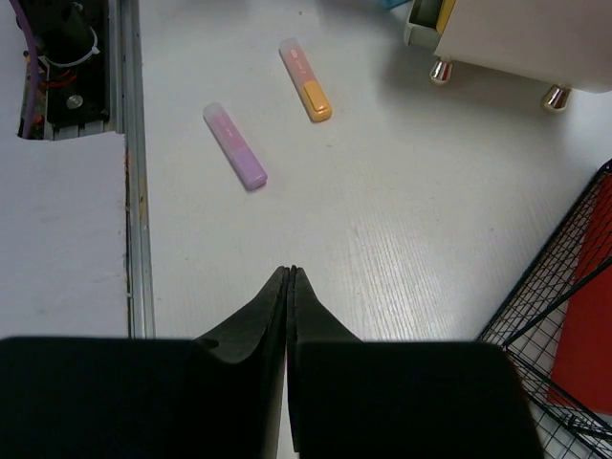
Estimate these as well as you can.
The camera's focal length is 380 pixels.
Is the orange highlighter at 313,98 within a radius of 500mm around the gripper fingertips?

Yep

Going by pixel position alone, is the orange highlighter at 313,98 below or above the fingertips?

Above

